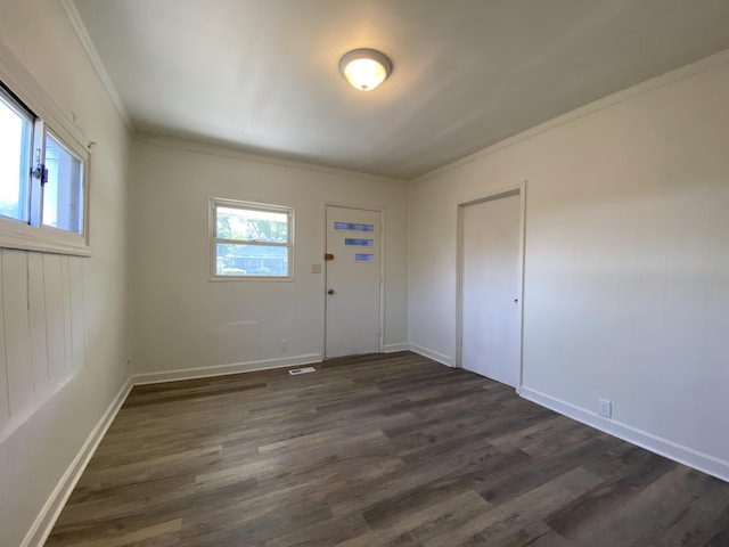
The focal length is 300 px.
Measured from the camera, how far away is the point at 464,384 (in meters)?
3.28

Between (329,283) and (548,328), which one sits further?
(329,283)

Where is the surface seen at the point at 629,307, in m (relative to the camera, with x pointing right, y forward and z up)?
(2.00, 2.23, -0.25)

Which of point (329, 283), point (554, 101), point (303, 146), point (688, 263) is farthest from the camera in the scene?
point (329, 283)

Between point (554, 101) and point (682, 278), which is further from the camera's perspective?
point (554, 101)

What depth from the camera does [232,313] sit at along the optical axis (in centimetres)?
355

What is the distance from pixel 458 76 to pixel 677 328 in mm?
2306

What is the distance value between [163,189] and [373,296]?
290cm

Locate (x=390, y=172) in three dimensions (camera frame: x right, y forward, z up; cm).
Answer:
(37, 427, 146)

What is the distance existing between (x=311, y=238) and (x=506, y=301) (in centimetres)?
252

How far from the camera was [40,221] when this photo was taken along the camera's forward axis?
142 centimetres

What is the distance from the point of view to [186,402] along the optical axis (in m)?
2.75

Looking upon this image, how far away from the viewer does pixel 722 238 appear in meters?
1.83

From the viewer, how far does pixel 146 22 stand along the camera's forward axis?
1.69 m

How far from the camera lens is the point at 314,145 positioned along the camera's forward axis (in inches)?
131

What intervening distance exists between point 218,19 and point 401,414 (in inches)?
119

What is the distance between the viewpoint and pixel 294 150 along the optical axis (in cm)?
350

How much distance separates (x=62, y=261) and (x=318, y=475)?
189 cm

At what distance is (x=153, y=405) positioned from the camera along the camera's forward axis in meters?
2.69

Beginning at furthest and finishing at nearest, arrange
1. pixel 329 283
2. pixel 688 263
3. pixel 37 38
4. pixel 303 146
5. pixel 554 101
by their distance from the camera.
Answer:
pixel 329 283, pixel 303 146, pixel 554 101, pixel 688 263, pixel 37 38

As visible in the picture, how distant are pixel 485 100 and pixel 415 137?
2.75 ft

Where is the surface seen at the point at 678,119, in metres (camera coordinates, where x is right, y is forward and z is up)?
(2.13, 2.01, 1.05)
